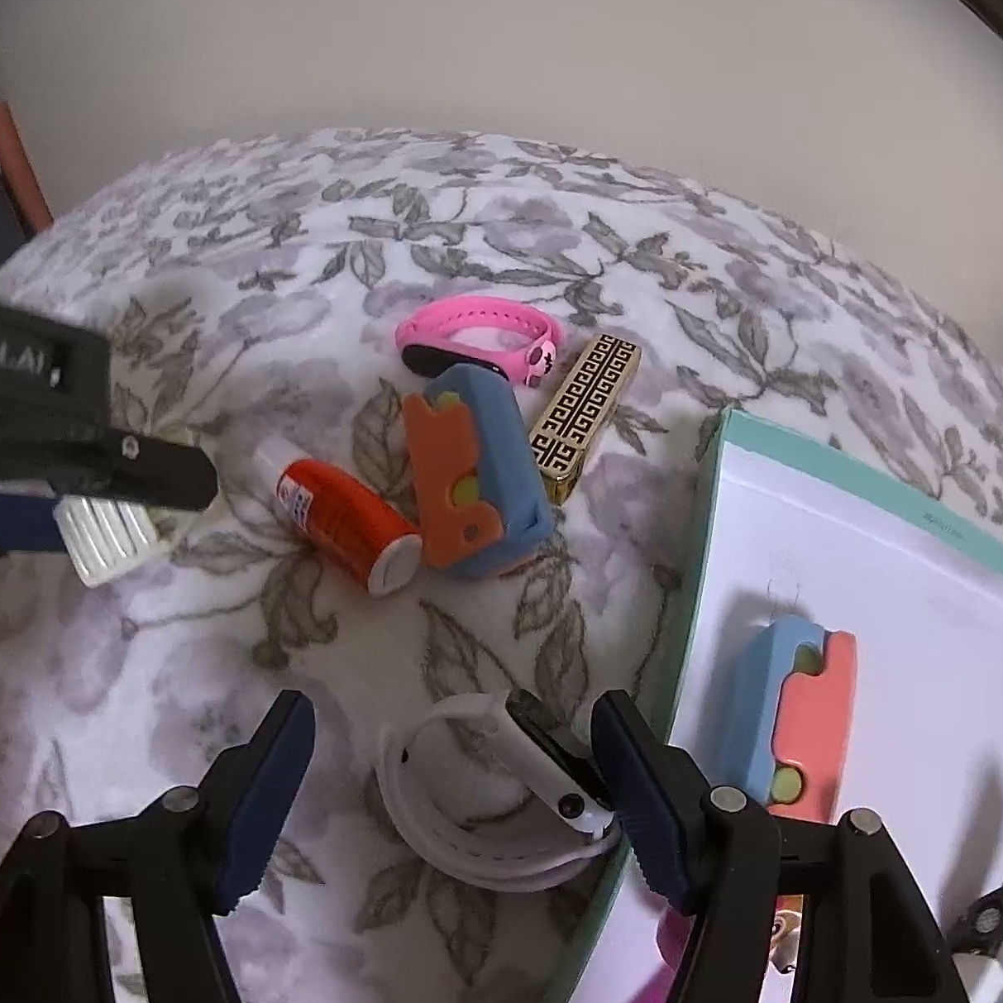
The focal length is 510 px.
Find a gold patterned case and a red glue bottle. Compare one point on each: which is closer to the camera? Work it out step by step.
Gold patterned case: pixel (588, 416), depth ≈ 16.7 cm
Red glue bottle: pixel (348, 527), depth ≈ 14.6 cm
Depths: 14.6 < 16.7
Closer: red glue bottle
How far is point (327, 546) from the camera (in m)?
0.152
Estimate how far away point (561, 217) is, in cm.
24.9
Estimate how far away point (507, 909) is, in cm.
11.5
